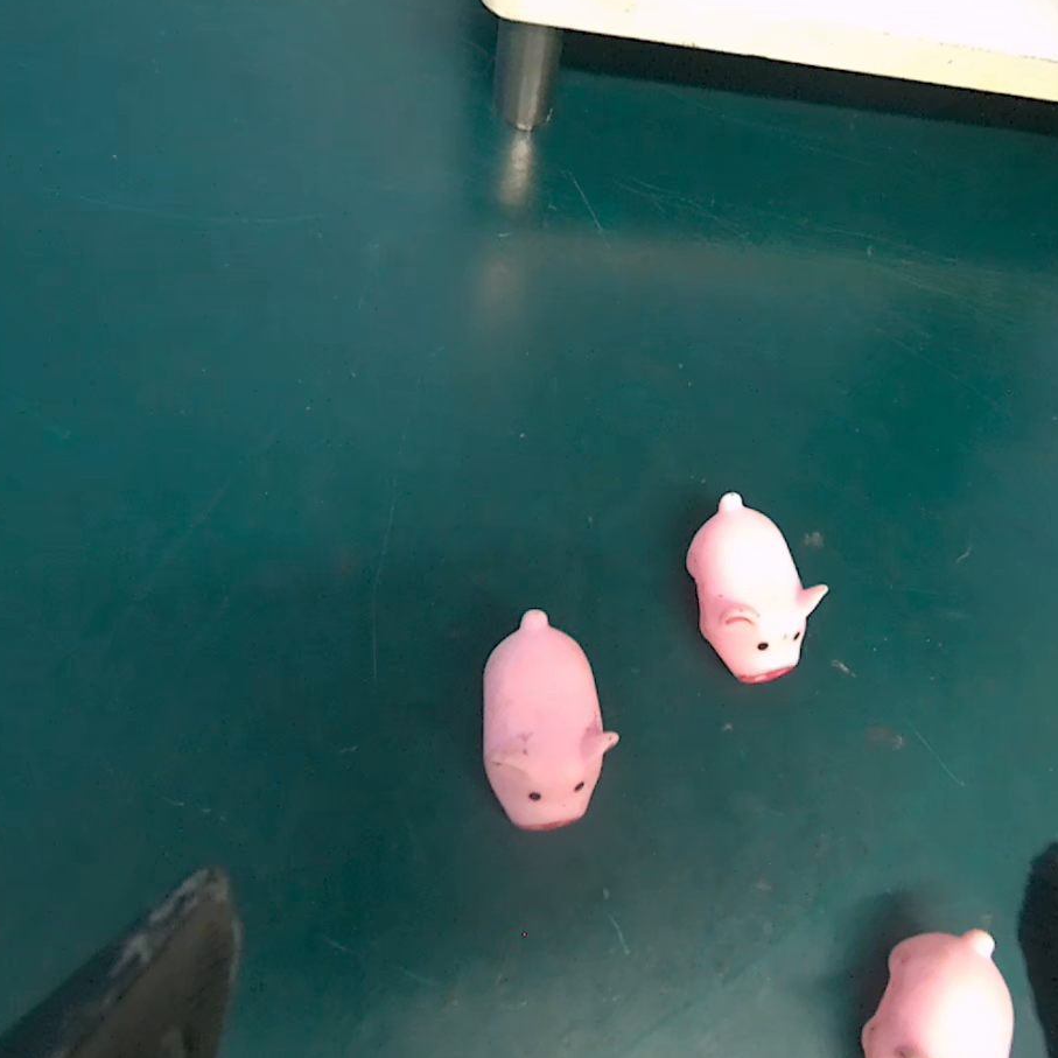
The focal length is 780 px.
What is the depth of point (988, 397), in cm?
30.5
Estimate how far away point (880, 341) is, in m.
0.304
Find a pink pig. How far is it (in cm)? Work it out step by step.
Position in the image: (551, 741)
Endpoints: (483, 743), (598, 697)
Size in the image = √((598 − 483)² + (743 − 697)²) = 124 px
Physical size ≈ 3.0 cm
Distance from the camera = focal length × physical size ÷ size in the image = 780 × 3.0 ÷ 124 = 18.9 cm
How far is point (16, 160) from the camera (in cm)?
25.2
